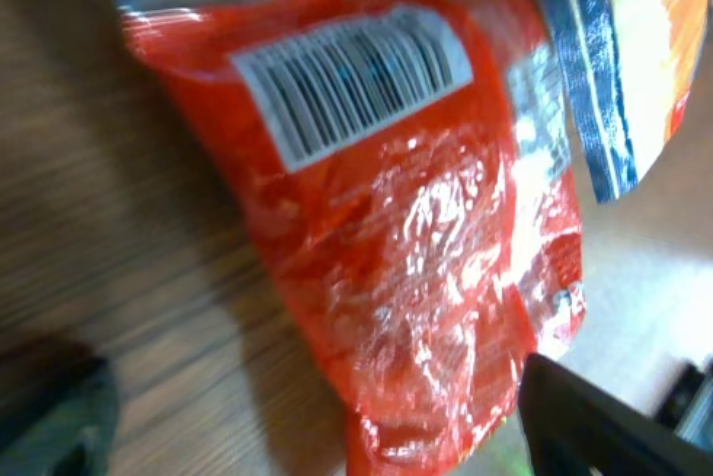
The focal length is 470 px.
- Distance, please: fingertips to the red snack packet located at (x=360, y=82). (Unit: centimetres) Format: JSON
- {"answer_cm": 5.9}
